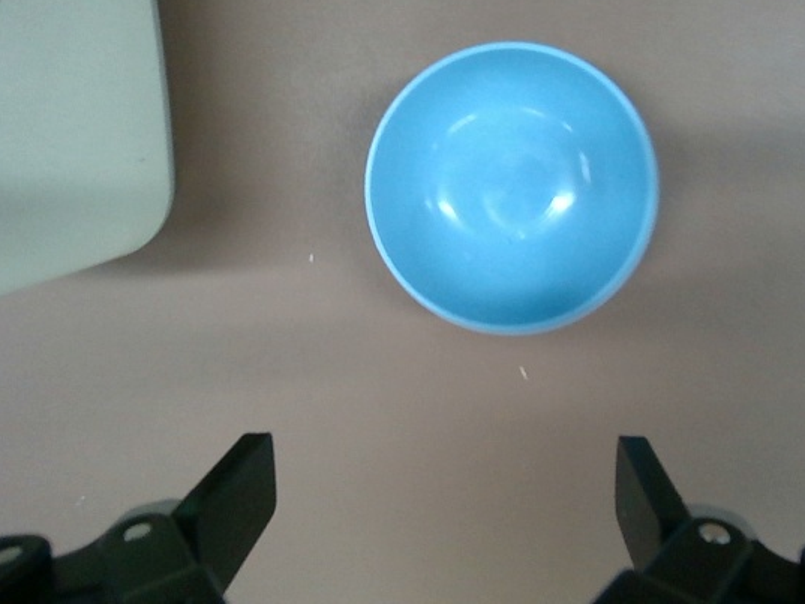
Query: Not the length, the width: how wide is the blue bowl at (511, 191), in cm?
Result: 13.6
